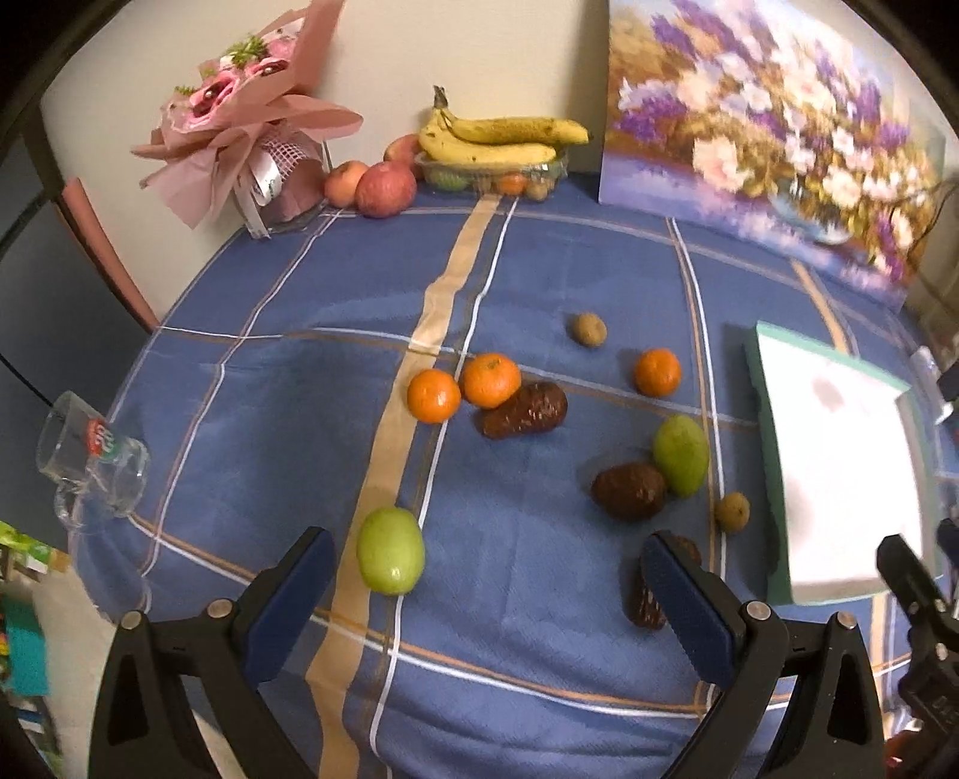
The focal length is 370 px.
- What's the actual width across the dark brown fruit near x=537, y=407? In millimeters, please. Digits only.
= 30
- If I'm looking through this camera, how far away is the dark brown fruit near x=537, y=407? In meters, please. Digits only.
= 0.226
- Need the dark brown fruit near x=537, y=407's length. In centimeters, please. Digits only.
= 5.4
